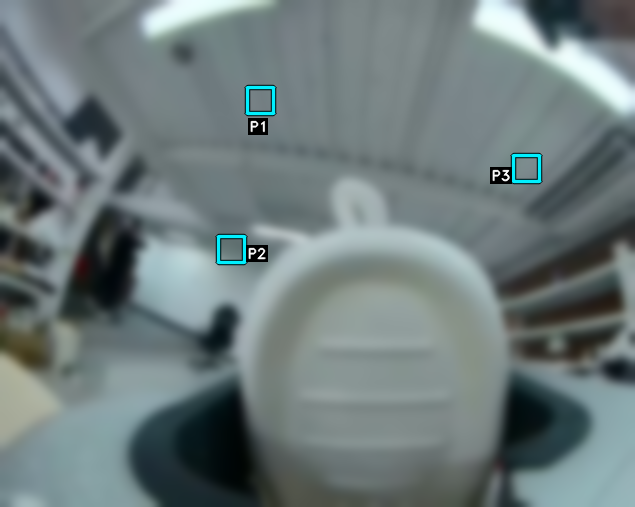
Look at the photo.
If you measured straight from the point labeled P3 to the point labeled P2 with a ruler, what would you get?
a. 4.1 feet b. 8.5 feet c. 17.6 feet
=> c.
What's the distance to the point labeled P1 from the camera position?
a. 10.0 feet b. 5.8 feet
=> b.
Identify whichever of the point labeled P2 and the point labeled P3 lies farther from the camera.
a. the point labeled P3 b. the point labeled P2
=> b.
